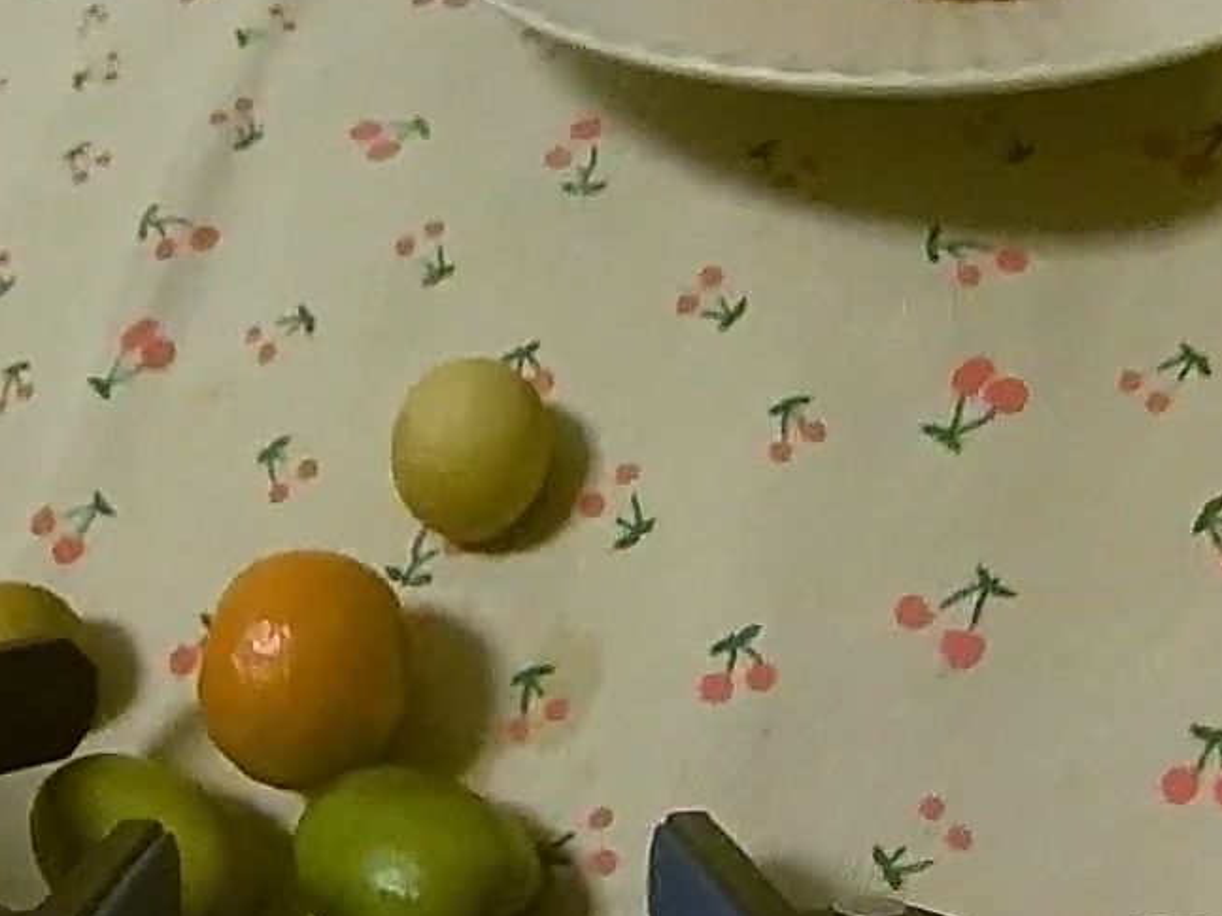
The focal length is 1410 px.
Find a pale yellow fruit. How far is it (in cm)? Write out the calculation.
Pixel: (476, 435)
Endpoints: (410, 510), (532, 388)
Apparent size = sqrt((532 - 410)^2 + (510 - 388)^2) = 173 px
True size: about 2.6 cm
Depth = focal length * true size / apparent size = 1410 * 2.6 / 173 = 21.2 cm
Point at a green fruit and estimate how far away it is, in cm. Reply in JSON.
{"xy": [414, 869], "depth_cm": 16.7}
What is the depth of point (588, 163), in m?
0.250
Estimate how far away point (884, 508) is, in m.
0.196
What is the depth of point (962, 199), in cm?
22.1
